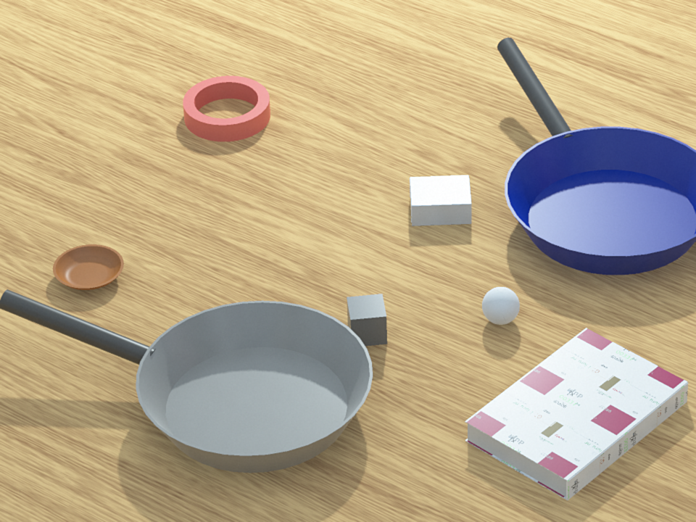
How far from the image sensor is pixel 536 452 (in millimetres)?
2485

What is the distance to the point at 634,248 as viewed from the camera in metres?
2.772

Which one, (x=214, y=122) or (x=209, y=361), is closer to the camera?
(x=209, y=361)

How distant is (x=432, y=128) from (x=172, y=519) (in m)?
0.701

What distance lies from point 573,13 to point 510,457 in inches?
32.73

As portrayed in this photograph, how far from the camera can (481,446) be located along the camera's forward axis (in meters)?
2.530

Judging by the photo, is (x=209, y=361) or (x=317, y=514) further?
(x=209, y=361)

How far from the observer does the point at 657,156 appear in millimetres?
2869

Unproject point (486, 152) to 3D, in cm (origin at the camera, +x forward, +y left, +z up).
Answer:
(292.9, -16.0, 12.5)

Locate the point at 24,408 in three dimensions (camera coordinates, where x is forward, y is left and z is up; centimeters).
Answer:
(260.3, 33.3, -15.2)

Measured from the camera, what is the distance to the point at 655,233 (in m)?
2.791

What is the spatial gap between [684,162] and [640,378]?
37.4cm

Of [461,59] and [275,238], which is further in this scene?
[461,59]

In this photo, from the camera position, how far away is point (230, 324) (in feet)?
8.708

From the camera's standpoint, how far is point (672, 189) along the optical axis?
9.362 feet

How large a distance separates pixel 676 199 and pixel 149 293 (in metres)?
0.600

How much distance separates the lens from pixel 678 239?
109.49 inches
